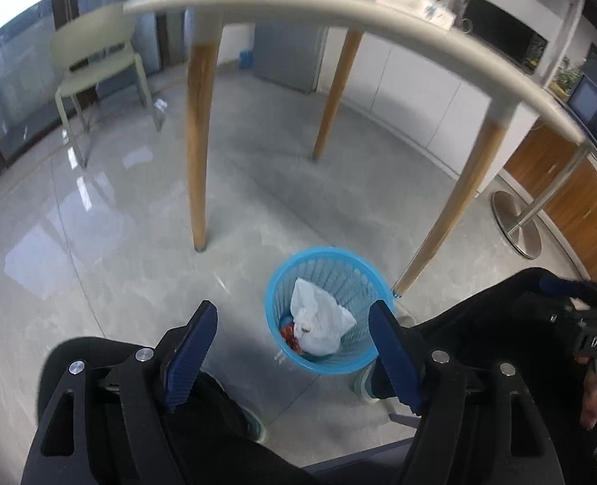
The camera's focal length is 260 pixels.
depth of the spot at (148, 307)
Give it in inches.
24.1 inches
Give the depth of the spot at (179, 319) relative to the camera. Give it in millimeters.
613 millimeters
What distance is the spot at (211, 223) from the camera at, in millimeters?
786 millimeters
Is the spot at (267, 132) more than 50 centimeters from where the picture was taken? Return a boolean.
true
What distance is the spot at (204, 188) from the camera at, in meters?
0.528 meters
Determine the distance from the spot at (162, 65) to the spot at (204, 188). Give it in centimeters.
167.3 centimeters
